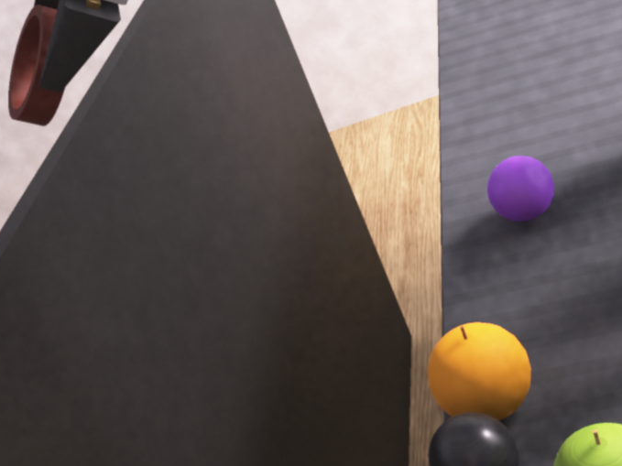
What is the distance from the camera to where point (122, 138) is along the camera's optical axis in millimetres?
1123

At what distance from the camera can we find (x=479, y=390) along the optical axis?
66.3 cm

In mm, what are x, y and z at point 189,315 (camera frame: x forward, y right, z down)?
(1179, -143, 96)

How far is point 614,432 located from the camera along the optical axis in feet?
1.903

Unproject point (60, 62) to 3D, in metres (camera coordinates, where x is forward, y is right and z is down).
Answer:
(0.733, -0.182, -0.124)

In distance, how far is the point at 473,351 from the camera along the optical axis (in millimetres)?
671

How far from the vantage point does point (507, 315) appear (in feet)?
2.583

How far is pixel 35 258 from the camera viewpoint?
895mm

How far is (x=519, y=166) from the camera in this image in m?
0.852

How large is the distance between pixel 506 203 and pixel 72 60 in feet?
1.225

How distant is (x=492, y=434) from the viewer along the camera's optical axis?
0.623 meters

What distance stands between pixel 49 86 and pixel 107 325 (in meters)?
0.308

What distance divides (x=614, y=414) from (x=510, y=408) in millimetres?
67

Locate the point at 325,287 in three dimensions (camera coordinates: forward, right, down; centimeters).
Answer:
(175.0, 2.5, 9.4)

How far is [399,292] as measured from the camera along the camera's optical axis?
2.482 m
